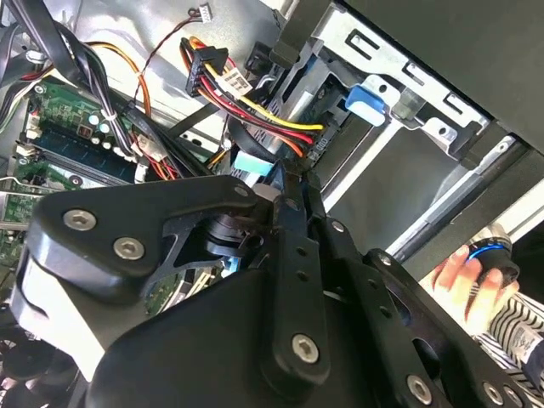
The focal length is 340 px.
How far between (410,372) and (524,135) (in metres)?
0.117

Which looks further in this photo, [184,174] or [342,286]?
[184,174]

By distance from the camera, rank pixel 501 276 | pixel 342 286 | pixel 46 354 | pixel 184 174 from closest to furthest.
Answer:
1. pixel 342 286
2. pixel 184 174
3. pixel 46 354
4. pixel 501 276

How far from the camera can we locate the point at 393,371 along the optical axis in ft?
0.217

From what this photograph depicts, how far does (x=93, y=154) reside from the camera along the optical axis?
0.280 metres

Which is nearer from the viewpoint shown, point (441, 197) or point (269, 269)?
point (269, 269)

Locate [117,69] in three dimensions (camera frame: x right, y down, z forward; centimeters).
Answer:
(-12.3, -10.7, 26.9)

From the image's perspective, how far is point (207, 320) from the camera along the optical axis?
0.219 ft

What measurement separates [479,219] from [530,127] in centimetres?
4.6

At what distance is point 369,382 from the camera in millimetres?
69

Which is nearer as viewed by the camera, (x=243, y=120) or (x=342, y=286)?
(x=342, y=286)

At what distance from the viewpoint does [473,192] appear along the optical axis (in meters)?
0.153

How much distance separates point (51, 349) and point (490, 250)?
1.582 ft

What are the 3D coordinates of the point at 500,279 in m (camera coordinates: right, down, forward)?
(0.254, 0.085, 0.369)

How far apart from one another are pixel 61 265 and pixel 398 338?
73 millimetres

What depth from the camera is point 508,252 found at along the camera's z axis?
0.396 m

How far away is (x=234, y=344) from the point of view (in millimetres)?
65

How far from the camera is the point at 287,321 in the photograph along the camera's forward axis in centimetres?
6.6

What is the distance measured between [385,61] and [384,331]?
0.091 m

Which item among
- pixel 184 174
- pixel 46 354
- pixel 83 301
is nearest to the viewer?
pixel 83 301

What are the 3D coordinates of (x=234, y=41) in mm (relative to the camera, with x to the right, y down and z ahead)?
(-29, -128, 266)

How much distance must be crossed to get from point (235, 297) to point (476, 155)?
0.124m

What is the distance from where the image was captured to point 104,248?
0.068 metres
